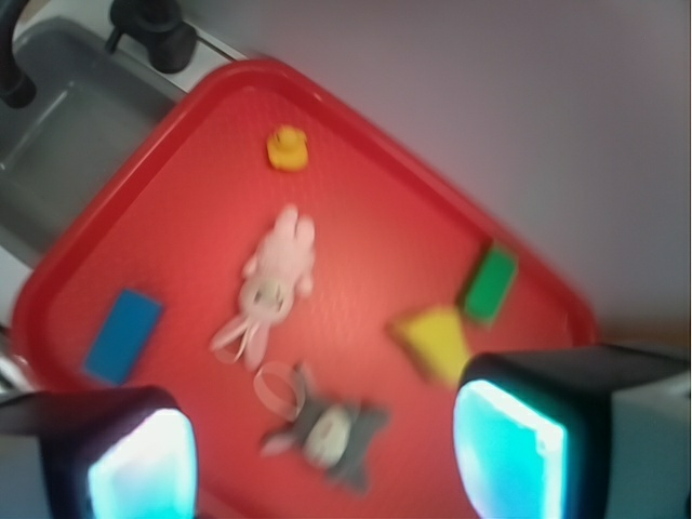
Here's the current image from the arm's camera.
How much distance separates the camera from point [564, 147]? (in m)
about 0.239 m

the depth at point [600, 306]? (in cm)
about 32.2 cm

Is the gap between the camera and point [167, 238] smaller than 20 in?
yes

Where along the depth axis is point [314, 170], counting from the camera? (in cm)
about 29.9 cm

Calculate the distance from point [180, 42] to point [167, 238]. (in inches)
about 6.5 in

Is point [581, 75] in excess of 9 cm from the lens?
yes

